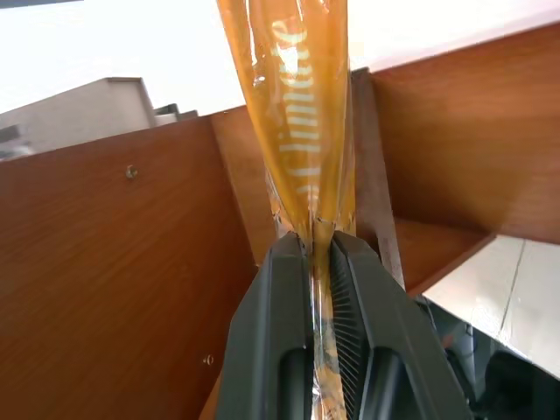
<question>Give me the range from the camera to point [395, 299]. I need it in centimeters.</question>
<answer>6.9</answer>
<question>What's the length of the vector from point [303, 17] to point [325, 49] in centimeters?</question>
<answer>1.0</answer>
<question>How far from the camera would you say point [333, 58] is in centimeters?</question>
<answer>8.3</answer>
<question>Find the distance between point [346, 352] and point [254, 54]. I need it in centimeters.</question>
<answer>7.3</answer>
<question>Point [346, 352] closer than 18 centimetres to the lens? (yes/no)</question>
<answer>Yes</answer>
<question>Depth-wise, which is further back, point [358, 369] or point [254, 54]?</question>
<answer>point [254, 54]</answer>
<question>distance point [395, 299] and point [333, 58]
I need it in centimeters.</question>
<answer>5.8</answer>
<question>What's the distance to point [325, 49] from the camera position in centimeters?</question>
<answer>8.3</answer>
